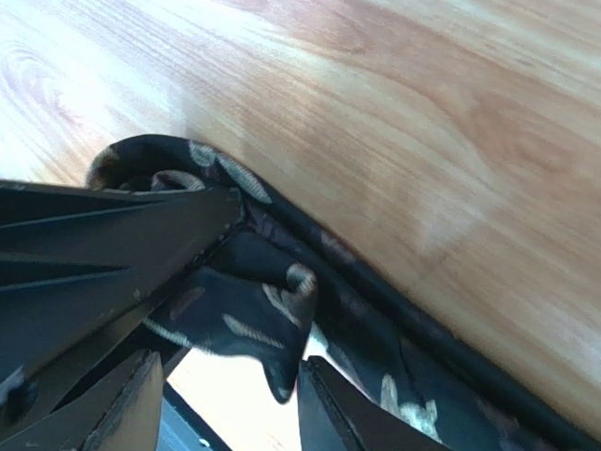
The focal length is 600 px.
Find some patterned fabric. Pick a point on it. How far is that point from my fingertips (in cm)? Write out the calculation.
Where the fingertips would meet: pixel (225, 361), depth ≈ 14.9 cm
Patterned fabric: pixel (270, 295), depth ≈ 15.2 cm
Ahead = object depth - fingertip depth = 15.2 - 14.9 = 0.3 cm
Right of the fingertips ≈ 1.1 cm
Down from the fingertips ≈ -1.6 cm
Distance = sqrt(ahead^2 + right^2 + down^2) = sqrt(0.3^2 + 1.1^2 + (-1.6)^2) = 2.0 cm
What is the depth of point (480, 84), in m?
0.097
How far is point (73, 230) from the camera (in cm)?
16.2
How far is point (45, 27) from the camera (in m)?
0.220
